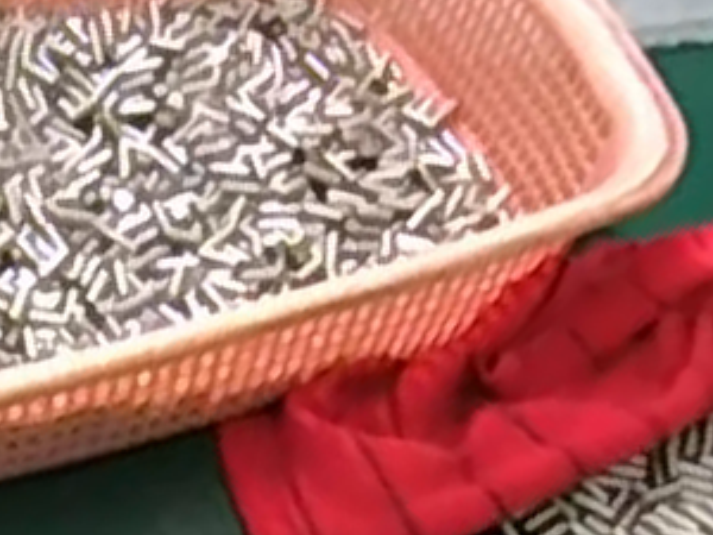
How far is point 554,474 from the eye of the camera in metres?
0.51

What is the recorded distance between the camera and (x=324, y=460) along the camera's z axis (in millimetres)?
502

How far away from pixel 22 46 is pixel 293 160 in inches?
4.00

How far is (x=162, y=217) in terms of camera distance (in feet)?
1.79

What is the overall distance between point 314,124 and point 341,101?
0.02 meters

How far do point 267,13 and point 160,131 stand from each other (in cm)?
8.6

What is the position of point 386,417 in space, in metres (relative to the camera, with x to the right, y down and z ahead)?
(0.008, 0.043, 0.523)

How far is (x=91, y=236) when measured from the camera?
0.53 meters

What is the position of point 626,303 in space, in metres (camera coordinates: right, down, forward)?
(0.079, 0.011, 0.550)

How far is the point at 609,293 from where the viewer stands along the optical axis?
55.0 centimetres

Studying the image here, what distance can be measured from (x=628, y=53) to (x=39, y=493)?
21.9 centimetres

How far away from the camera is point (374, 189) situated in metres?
0.58

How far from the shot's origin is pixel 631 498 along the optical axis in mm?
527

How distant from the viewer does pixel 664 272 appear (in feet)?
1.81

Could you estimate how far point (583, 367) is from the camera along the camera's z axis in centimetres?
54.8

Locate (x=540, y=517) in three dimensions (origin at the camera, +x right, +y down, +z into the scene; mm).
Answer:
(52, 71, 519)
